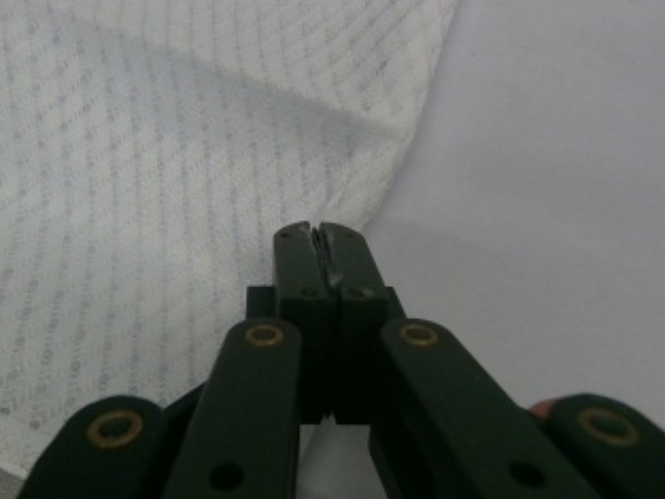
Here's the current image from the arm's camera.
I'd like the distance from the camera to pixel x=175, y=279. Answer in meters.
Somewhere near 0.119 meters.
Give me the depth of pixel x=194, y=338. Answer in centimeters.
Maybe 11.2 centimeters.
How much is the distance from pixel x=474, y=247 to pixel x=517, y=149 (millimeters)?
roughly 30 millimeters
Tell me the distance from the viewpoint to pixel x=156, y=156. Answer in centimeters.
Estimated at 12.9 centimeters.
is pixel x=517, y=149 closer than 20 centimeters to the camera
Yes.
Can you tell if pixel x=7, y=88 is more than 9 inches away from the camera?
No.
